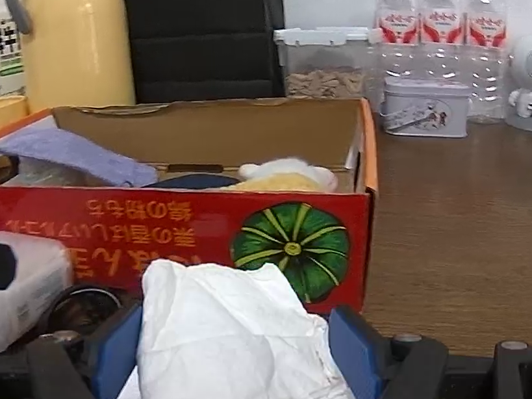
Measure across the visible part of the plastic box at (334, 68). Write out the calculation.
Physical size: about 12.3 cm
Endpoints: (282, 70), (379, 68)
Apparent size = sqrt((379 - 282)^2 + (70 - 68)^2) = 97 px
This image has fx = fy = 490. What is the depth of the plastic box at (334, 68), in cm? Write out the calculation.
Depth = focal length * physical size / apparent size = 490 * 12.3 / 97 = 62.1 cm
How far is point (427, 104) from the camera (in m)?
0.545
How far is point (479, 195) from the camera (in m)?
0.387
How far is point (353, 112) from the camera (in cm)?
42.5
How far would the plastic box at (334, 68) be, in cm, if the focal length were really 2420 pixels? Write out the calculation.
Depth = focal length * physical size / apparent size = 2420 * 12.3 / 97 = 306.9 cm
